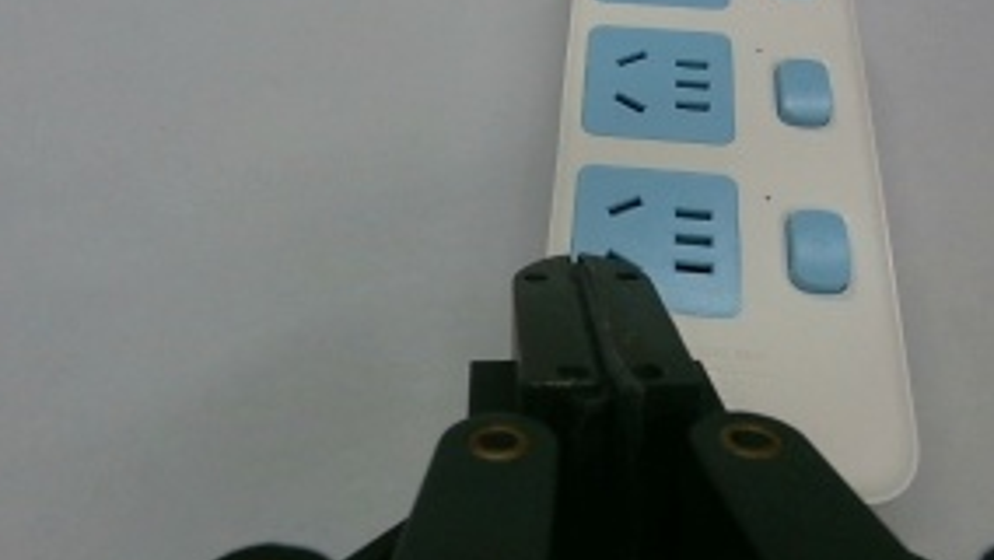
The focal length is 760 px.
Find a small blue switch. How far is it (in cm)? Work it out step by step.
Position in the image: (817, 225)
Edge pixels: (789, 252), (848, 252)
Span in pixels = 848 - 789 = 59 px
Real span ~ 1.3 cm
Distance = focal length * real span / span in pixels = 760 * 1.3 / 59 = 16.7 cm
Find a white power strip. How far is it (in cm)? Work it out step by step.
Position in the image: (719, 173)
Edge pixels: (550, 222), (876, 175)
Span in pixels = sqrt((876 - 550)**2 + (222 - 175)**2) = 329 px
Real span ~ 7.5 cm
Distance = focal length * real span / span in pixels = 760 * 7.5 / 329 = 17.3 cm
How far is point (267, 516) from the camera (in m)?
0.160
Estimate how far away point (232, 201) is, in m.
0.198
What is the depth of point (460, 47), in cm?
22.4
